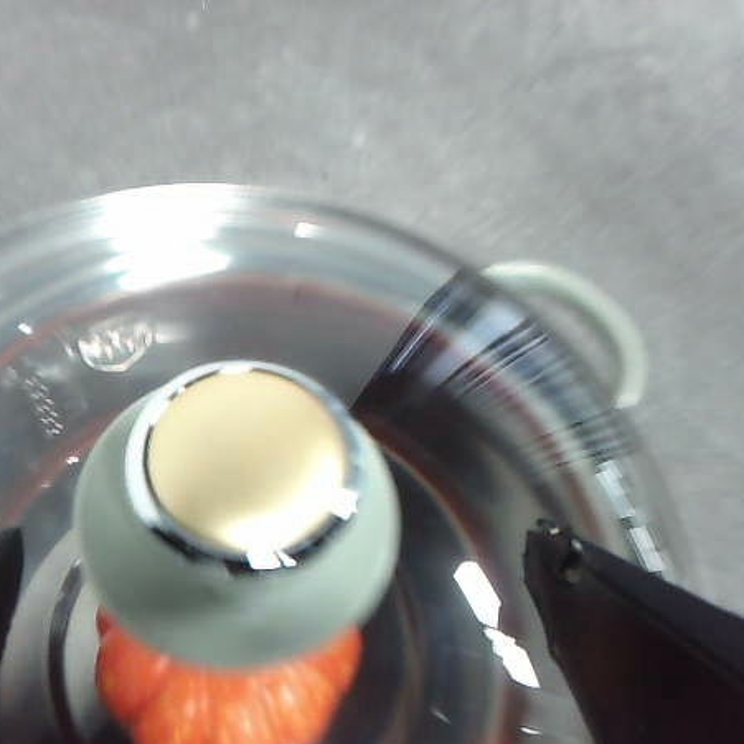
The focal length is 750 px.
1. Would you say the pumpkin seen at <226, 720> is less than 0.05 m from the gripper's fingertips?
no
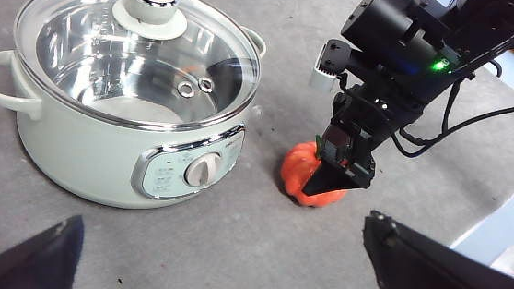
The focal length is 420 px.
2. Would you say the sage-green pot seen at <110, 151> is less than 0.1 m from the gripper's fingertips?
no
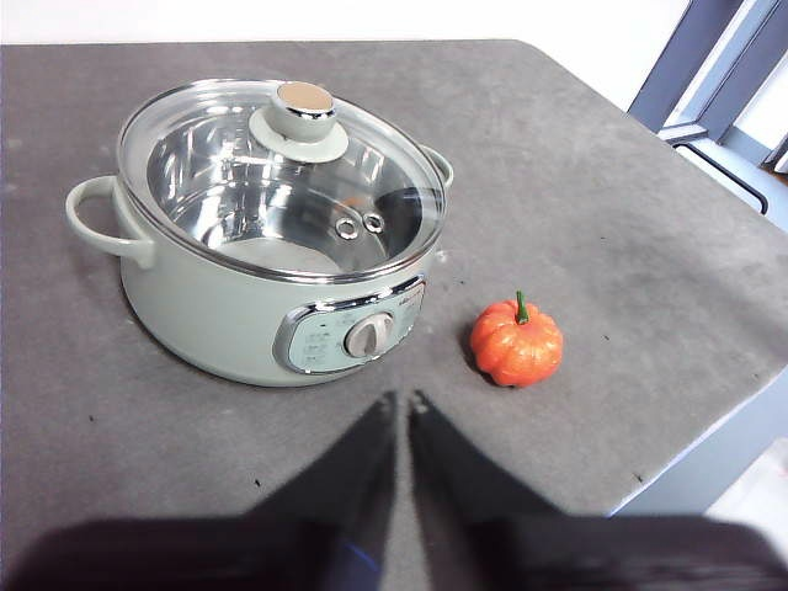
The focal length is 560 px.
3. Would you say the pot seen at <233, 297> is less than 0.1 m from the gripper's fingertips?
no
